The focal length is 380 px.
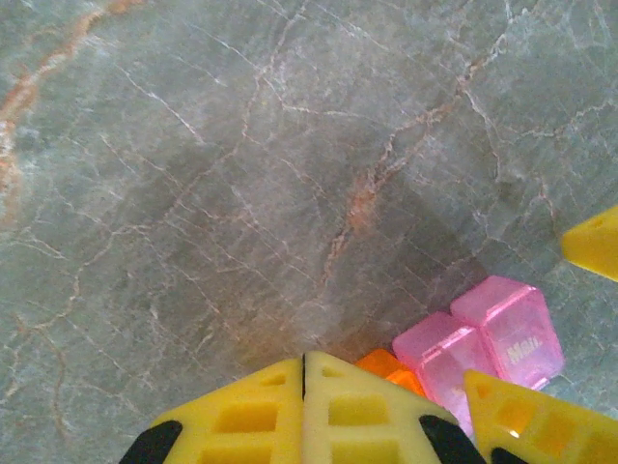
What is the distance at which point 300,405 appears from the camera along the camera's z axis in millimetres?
70

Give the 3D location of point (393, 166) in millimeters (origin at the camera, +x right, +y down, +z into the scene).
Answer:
(33, -25, 142)

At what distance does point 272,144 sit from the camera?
129 millimetres

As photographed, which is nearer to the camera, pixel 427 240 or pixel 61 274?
pixel 61 274

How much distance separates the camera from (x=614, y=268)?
14.7 centimetres

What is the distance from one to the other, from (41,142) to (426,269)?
0.139 metres

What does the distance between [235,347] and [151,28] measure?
0.353 ft

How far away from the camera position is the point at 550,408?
0.098 metres

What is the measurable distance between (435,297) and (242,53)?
0.116 metres

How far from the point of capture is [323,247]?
0.139 m

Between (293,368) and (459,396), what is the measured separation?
0.082 m

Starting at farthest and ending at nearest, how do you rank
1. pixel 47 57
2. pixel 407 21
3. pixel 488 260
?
pixel 488 260 > pixel 407 21 > pixel 47 57

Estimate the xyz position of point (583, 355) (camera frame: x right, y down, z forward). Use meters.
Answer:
(0.134, 0.059, 0.181)

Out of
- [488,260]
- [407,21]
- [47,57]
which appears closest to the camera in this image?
[47,57]

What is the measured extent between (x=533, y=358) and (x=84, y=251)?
0.163 m

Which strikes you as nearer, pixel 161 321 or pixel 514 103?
pixel 161 321

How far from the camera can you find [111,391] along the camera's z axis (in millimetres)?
126

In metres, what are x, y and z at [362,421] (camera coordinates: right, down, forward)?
(0.011, 0.036, 0.072)

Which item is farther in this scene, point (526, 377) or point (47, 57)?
point (526, 377)

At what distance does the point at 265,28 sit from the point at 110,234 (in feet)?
0.273

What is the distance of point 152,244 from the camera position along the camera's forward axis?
0.123m

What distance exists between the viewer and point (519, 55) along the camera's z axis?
150 mm

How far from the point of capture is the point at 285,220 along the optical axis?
0.134m
